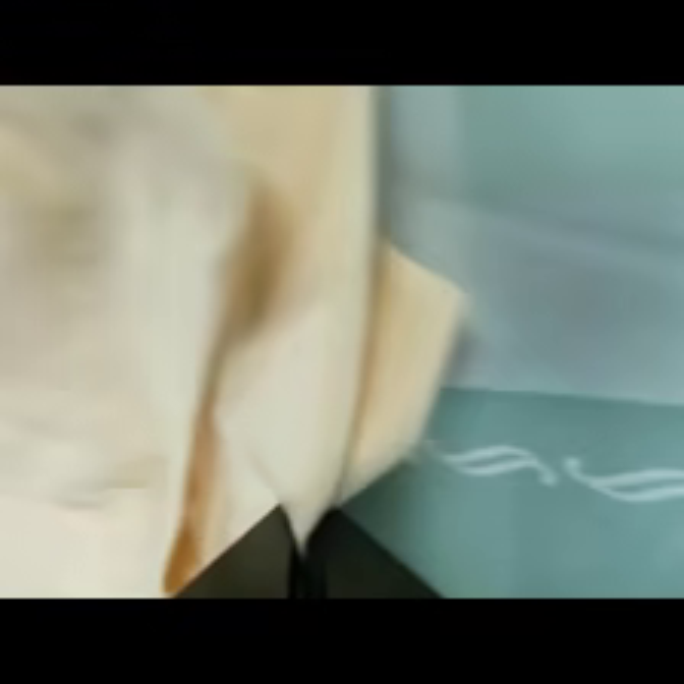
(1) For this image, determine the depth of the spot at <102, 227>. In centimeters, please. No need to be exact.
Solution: Approximately 18 cm
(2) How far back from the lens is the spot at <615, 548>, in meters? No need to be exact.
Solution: Approximately 0.17 m
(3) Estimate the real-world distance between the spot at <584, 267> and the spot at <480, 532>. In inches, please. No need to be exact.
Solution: Approximately 3 in
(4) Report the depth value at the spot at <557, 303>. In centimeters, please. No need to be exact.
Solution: Approximately 15 cm
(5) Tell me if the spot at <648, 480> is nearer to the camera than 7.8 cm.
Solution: Nope
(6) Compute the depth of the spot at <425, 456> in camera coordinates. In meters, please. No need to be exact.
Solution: Approximately 0.18 m
